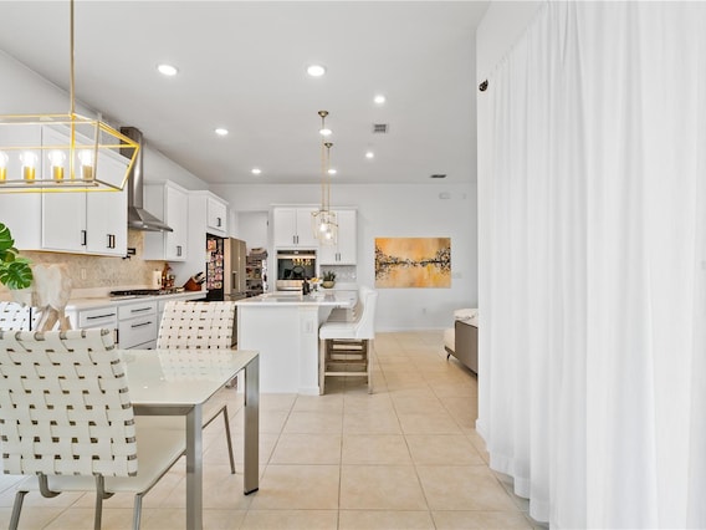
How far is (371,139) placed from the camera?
5.26 metres

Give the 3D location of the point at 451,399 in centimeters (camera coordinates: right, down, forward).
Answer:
(91, 125, 362)

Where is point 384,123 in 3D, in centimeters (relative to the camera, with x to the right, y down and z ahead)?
(38, -170, 471)

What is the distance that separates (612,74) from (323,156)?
4.88 metres

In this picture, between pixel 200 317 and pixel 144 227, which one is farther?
pixel 144 227

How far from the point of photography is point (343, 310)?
228 inches

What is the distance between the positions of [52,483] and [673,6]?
8.04 ft

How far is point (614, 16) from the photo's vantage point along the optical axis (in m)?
1.34

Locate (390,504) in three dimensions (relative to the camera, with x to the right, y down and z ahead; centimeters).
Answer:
(19, 123, 201)

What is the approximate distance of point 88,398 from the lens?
1.24 meters

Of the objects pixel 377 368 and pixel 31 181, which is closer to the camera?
pixel 31 181

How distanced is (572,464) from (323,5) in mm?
2934

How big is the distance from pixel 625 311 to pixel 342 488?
1.68 m

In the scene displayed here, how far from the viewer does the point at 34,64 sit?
3.33 m

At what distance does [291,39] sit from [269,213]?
4.87 m

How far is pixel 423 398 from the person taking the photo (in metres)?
3.66

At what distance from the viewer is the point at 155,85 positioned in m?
3.68

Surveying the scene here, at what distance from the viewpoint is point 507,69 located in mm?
2319

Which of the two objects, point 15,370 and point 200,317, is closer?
point 15,370

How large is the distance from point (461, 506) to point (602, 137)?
1.82 metres

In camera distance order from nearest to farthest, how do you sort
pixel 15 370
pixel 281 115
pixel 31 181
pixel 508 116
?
pixel 15 370, pixel 31 181, pixel 508 116, pixel 281 115

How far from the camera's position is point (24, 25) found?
9.19 feet

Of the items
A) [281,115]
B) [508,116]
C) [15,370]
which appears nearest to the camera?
[15,370]
